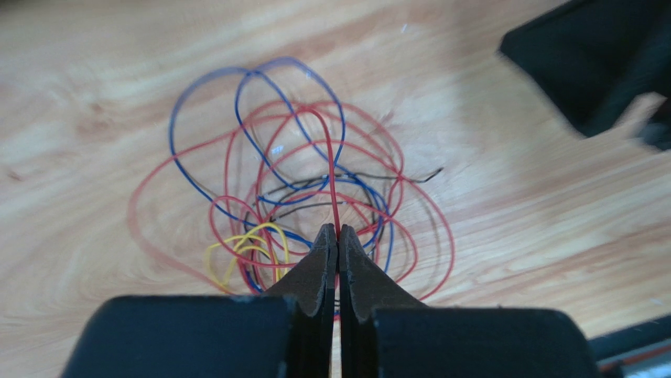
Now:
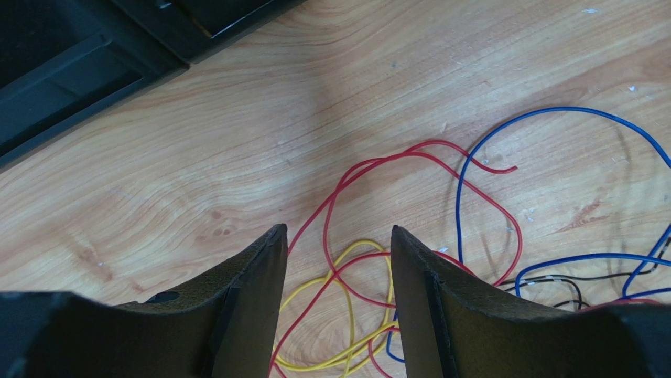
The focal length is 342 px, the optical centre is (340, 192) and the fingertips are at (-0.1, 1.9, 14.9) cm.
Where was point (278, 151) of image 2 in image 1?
[152, 56]
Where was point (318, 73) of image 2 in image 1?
out of view
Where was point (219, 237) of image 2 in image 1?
[97, 128]
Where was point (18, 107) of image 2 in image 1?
out of view
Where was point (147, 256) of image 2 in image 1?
[26, 142]
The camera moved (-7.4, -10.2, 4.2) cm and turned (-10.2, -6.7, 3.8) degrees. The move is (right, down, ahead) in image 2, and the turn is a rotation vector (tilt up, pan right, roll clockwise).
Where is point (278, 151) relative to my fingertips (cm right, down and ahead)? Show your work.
Match in image 1: (152, 56)
Lens distortion: small
Without the rotation = (152, 56) rotated by (10.2, 6.7, -3.8) degrees = (177, 3)
Disparity in y = 3 − 151 = -148 px
Pixels from centre = 3 − 192 = -189 px
Depth = (focal length × move down − pixels from centre × move ahead) ÷ disparity = (342 × (-10.2) − (-189) × 4.2) ÷ (-148) = (-3488.4 − (-793.8)) ÷ (-148) = -2694.6 ÷ (-148) = 18.2 cm
Right of the camera = (x − centre x) × depth ÷ focal length = (278 − 340) × 18.2 ÷ 342 = -3.3 cm
Down from the camera = (y − centre y) × depth ÷ focal length = (151 − 192) × 18.2 ÷ 342 = -2.2 cm
Offset = (right, down, depth) − fingertips = (-3.3, -2.2, 18.2) − (-0.1, 1.9, 14.9) = (-3.2, -4.1, 3.3) cm
Between the fingers? no
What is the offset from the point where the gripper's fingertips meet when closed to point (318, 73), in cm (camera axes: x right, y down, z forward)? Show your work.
Match in image 1: out of view, so can't triangulate
Estimated depth ≈ 16.1 cm
Right of the camera = (x − centre x) × depth ÷ focal length = (318 − 340) × 16.1 ÷ 342 = -1.0 cm
Down from the camera = (y − centre y) × depth ÷ focal length = (73 − 192) × 16.1 ÷ 342 = -5.6 cm
Offset = (right, down, depth) − fingertips = (-1.0, -5.6, 16.1) − (-0.1, 1.9, 14.9) = (-0.9, -7.5, 1.2) cm
Between the fingers? no
